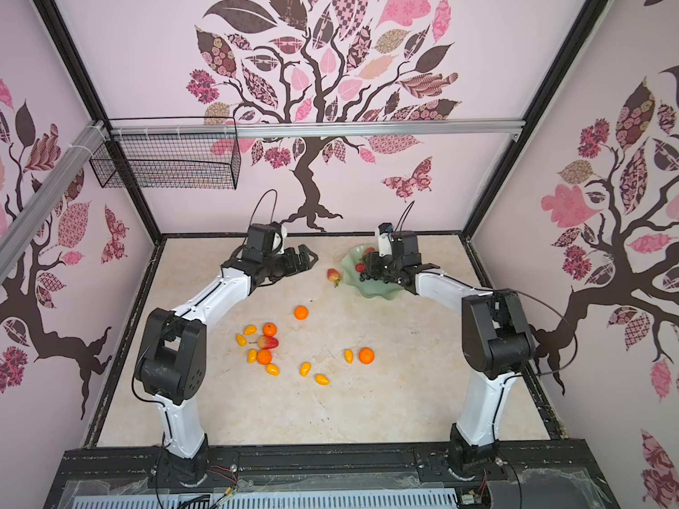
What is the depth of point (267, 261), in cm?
77.2
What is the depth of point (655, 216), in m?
0.62
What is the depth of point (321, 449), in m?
0.79
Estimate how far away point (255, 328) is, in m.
0.98
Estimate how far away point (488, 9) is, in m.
1.08
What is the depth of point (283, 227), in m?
1.25
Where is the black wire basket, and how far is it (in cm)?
(164, 153), 95.8 cm
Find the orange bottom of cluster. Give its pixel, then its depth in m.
(264, 357), 0.906 m
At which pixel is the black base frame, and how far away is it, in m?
(528, 480), 0.740 m
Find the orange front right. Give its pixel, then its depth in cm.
(366, 355), 91.3 cm
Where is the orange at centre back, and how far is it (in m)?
(301, 312), 0.994 m
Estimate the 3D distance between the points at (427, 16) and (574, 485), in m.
1.11
